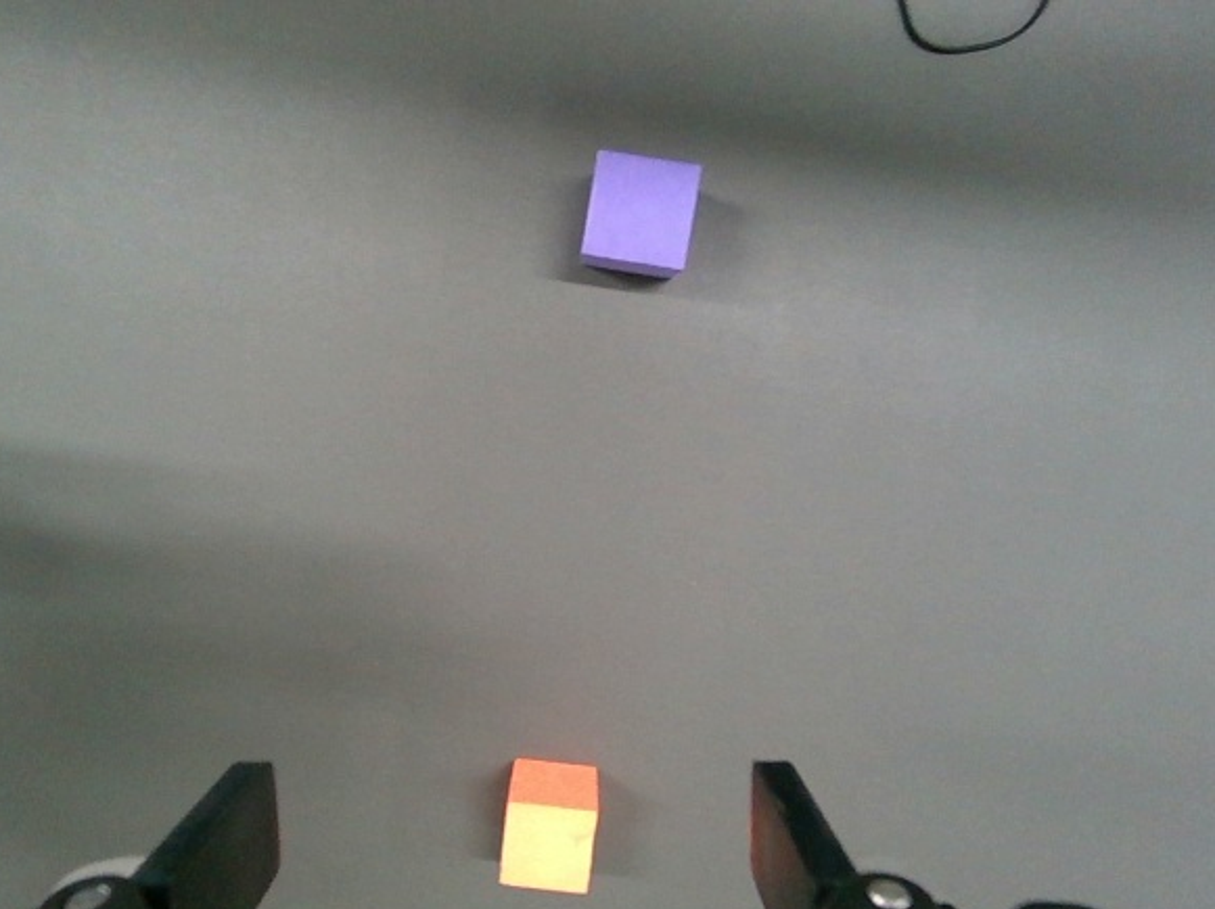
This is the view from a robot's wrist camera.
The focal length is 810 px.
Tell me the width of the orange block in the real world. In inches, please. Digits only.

2.3

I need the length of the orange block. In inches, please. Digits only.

3.3

